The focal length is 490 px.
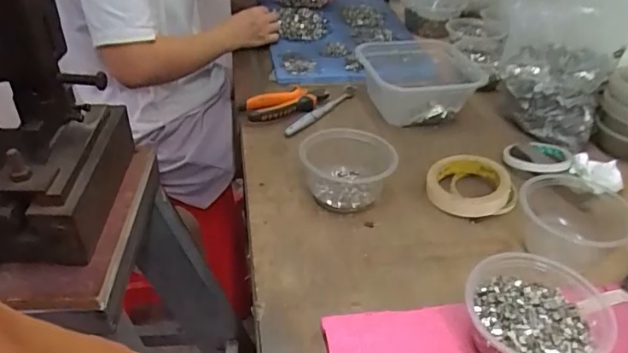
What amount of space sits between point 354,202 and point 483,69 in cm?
41.6

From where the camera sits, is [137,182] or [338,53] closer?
[137,182]

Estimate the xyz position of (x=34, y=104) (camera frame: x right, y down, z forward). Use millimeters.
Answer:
(-306, -79, 538)

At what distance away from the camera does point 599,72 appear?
0.70 metres

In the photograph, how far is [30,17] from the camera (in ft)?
1.56

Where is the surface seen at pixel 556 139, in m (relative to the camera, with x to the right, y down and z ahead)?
(0.347, -0.053, 0.702)

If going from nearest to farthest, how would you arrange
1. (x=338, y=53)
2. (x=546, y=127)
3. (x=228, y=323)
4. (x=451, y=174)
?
(x=451, y=174) < (x=546, y=127) < (x=338, y=53) < (x=228, y=323)

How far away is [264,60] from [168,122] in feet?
0.71

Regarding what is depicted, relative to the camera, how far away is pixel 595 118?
2.308 ft

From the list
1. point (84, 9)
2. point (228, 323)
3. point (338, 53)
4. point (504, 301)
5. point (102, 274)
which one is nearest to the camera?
point (504, 301)

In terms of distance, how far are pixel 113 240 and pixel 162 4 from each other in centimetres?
49.6

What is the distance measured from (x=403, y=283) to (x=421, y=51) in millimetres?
464

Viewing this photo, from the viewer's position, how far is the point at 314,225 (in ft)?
1.85

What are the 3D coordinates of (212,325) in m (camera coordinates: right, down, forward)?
(-0.201, 0.296, 0.976)

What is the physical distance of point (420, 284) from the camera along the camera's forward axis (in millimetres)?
500

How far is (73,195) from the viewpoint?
1.723ft

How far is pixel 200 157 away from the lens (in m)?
0.97

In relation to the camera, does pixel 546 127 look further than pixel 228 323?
No

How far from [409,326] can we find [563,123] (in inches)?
16.68

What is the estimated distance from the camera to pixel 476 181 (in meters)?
0.64

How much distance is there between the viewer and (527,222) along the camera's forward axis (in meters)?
0.55

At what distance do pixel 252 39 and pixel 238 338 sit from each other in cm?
61.0

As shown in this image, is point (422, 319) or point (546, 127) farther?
point (546, 127)
